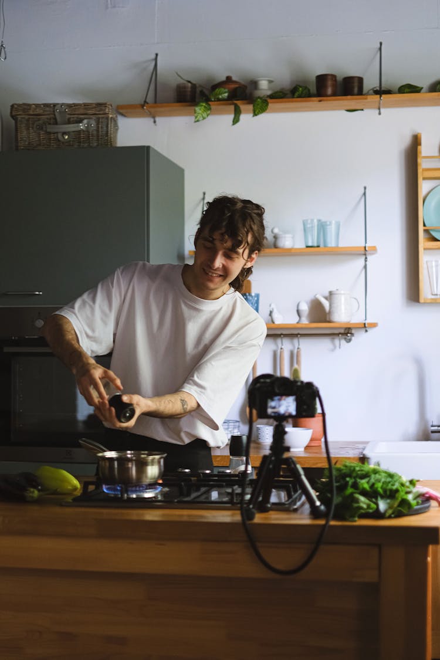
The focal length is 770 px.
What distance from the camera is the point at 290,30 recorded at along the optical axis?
378cm

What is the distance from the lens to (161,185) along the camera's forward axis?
3.47 m

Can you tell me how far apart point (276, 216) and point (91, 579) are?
252cm

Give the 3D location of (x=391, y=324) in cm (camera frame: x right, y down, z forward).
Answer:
(83, -3, 372)

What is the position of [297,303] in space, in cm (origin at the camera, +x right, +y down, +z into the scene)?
(38, -13, 379)

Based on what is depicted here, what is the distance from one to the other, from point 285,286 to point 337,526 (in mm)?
2400

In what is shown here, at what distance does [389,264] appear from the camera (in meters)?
3.72

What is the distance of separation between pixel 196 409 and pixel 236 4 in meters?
2.50

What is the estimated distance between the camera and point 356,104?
3.65 metres

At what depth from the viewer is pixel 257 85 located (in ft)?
12.1

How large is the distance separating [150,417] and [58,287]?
4.50ft

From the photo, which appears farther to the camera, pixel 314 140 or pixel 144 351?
pixel 314 140

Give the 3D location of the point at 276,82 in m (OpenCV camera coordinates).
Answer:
(0.28, -1.22, 3.79)

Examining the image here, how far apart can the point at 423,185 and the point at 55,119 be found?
177 cm

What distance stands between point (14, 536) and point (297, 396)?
2.17 feet

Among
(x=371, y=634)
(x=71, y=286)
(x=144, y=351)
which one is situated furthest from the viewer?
(x=71, y=286)

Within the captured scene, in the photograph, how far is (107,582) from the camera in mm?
1570

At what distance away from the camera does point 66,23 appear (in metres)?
3.96

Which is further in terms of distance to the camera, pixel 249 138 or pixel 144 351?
pixel 249 138

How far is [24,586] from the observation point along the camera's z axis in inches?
63.2

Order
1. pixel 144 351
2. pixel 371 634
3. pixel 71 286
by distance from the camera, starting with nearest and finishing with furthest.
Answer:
pixel 371 634 → pixel 144 351 → pixel 71 286

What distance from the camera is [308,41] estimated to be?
378 cm

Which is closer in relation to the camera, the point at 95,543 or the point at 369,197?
the point at 95,543
